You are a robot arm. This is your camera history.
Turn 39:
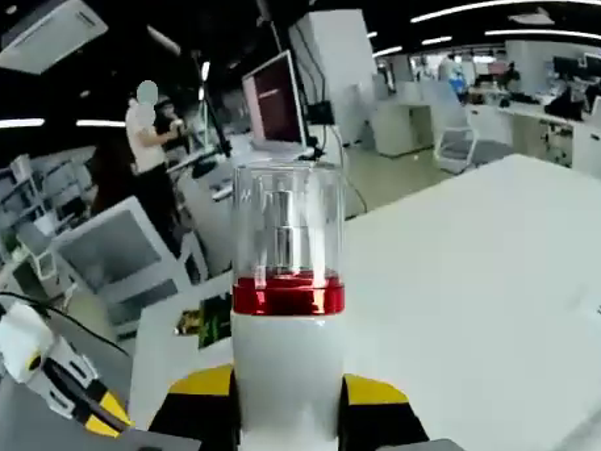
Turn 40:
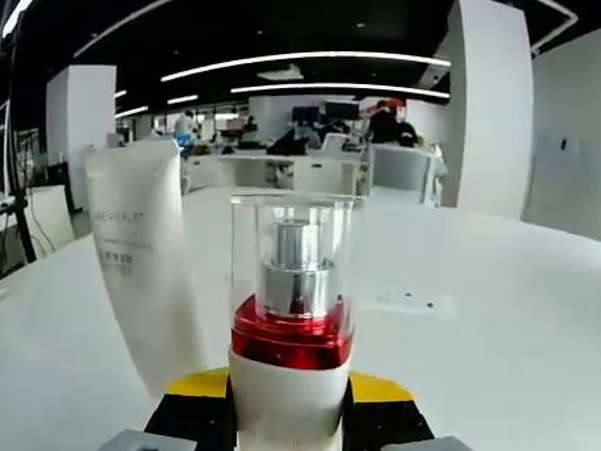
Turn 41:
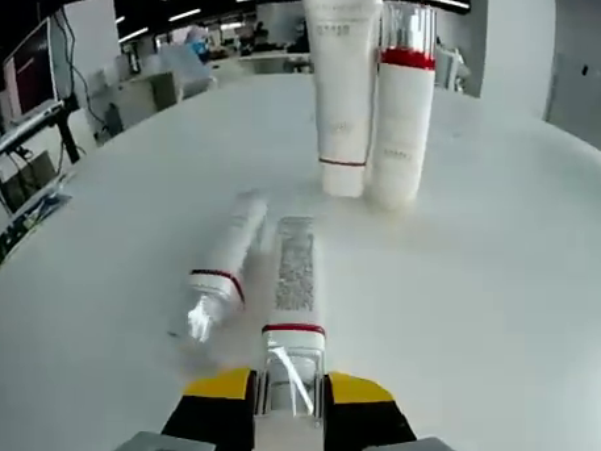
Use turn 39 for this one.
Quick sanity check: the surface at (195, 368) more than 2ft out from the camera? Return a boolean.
false

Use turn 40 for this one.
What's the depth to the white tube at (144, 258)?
about 0.3ft

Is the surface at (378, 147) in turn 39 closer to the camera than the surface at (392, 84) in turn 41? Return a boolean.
false

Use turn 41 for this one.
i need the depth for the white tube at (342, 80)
about 0.6ft

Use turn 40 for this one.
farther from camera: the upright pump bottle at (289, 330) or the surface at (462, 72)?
the surface at (462, 72)

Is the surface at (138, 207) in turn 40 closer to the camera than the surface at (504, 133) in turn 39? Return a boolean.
true

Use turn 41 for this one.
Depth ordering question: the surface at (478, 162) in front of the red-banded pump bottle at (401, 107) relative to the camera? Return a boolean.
false

